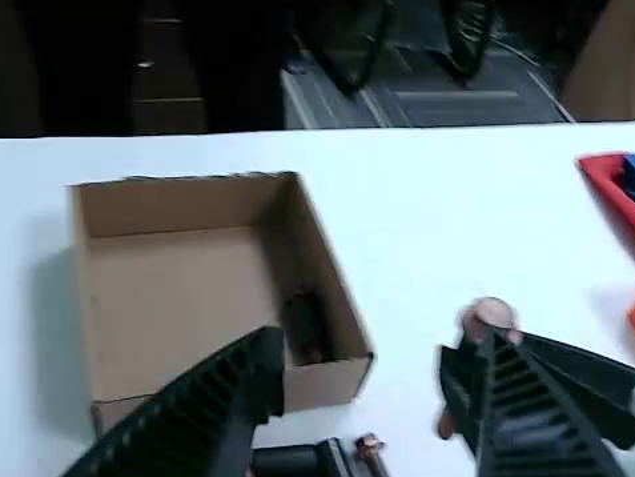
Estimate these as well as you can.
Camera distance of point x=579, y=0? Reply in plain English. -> The camera is 237.4 centimetres from point x=579, y=0.
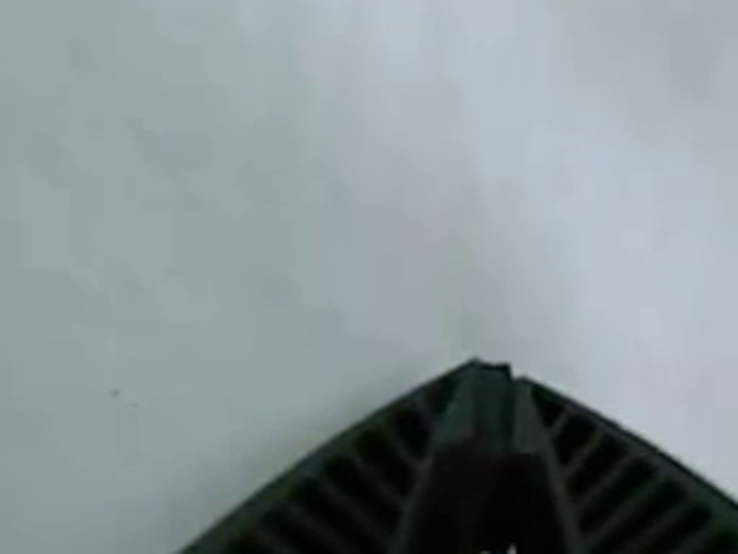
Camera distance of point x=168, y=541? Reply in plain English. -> The camera is 14.9 centimetres from point x=168, y=541.
